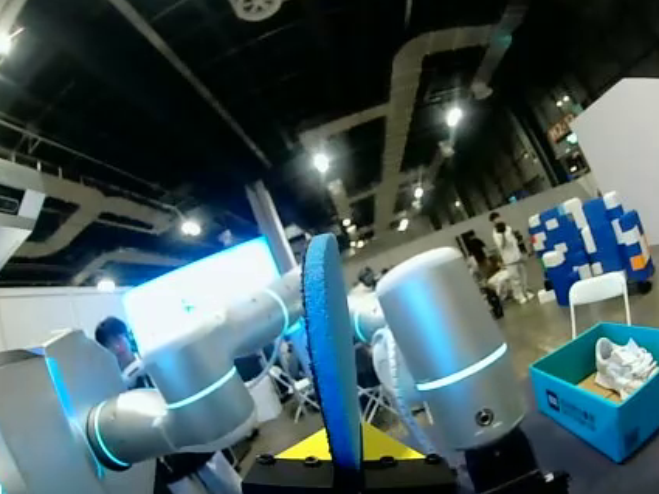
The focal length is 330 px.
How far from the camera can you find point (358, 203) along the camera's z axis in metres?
7.111

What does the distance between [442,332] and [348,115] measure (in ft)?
20.057

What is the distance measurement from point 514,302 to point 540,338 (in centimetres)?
219.8

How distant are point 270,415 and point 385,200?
4.967m

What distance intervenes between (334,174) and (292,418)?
506.8 cm

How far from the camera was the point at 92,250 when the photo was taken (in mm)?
5110

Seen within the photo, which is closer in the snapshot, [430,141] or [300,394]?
[300,394]

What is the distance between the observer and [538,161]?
19.300 ft

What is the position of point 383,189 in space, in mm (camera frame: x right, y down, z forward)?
(1180, -1294, 7132)

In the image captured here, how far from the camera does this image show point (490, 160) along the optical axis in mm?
7032

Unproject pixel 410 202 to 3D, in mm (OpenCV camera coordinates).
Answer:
(1780, -1041, 7144)

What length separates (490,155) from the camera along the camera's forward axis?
703.5 cm

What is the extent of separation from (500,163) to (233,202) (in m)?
6.053

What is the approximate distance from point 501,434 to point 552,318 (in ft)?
13.792

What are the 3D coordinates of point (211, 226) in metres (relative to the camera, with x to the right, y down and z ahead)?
(-2.429, -0.478, 6.473)

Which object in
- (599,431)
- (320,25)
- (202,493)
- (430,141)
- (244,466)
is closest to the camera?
(599,431)

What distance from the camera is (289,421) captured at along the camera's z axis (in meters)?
3.865

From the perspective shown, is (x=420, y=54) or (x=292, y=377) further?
(x=420, y=54)

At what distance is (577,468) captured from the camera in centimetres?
38.7

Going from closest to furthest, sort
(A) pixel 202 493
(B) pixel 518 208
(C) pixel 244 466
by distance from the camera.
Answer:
(A) pixel 202 493 → (C) pixel 244 466 → (B) pixel 518 208

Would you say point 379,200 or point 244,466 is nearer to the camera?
point 244,466

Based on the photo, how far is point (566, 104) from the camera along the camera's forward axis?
16.178 feet

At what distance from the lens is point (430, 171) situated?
23.749 ft
